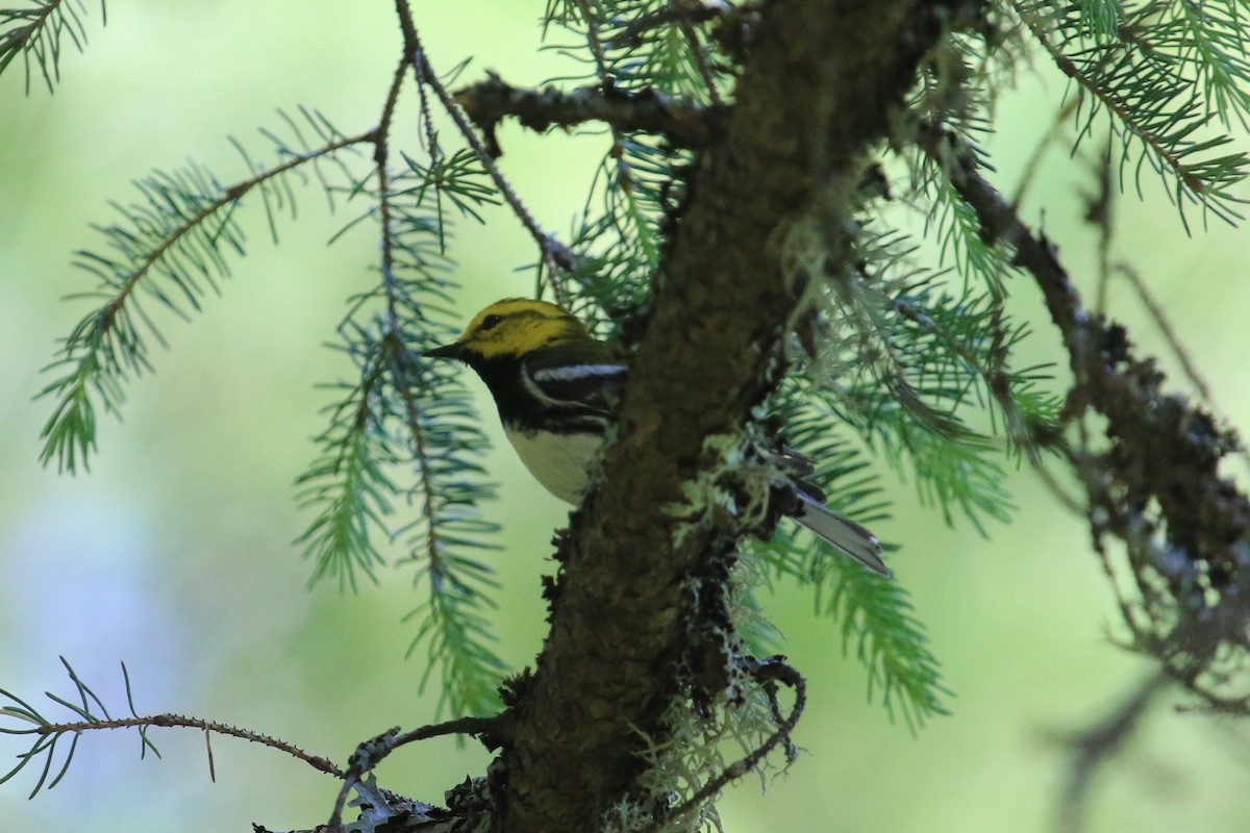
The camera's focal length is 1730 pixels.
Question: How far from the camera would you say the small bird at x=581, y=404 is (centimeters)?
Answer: 44.4 centimeters

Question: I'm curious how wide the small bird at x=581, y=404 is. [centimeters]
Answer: 4.1 centimeters

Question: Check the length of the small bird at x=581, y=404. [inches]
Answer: 5.1 inches

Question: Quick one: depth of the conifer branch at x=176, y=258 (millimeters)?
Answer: 387 millimeters

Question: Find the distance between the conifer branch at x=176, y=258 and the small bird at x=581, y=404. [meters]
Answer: 0.111 meters

